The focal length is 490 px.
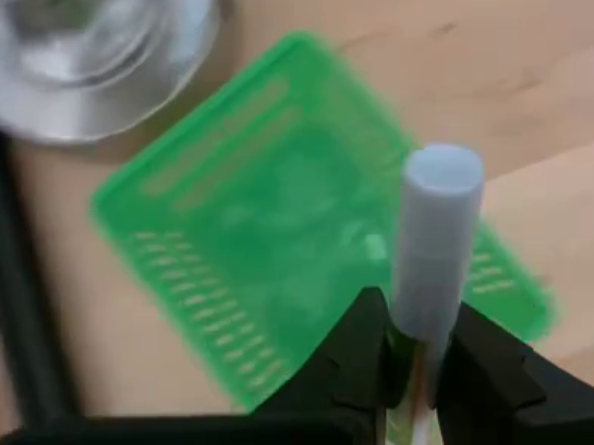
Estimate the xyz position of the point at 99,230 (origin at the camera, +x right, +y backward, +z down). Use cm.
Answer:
(-10.0, -26.5, 0.4)

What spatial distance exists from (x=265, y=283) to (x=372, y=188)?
0.070m

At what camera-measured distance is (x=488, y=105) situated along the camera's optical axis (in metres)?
0.249

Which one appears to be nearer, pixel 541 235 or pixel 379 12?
pixel 541 235

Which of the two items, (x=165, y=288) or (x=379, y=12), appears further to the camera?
(x=379, y=12)

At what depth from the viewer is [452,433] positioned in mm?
79

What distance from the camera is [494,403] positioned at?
6.0cm

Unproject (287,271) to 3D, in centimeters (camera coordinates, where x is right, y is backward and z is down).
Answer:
(-0.4, -24.4, 2.4)

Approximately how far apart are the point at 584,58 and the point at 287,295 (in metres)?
0.202

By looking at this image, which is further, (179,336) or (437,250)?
(179,336)

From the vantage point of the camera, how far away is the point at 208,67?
26.6cm

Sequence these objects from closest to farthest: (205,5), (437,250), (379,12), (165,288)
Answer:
(437,250)
(165,288)
(205,5)
(379,12)

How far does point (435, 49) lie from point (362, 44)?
1.55 inches

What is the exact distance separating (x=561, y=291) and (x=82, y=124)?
0.242 meters

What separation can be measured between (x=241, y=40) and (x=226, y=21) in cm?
1.4

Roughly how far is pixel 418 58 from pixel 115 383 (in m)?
0.227

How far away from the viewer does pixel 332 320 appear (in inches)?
9.39

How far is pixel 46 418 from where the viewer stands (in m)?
0.230

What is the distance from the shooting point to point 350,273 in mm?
239

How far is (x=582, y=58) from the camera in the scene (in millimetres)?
246

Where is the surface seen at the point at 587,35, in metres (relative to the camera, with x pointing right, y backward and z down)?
(0.157, -0.247, -0.102)

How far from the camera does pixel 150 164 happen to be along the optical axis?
0.216 m

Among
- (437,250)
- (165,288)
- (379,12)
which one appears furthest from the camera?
(379,12)
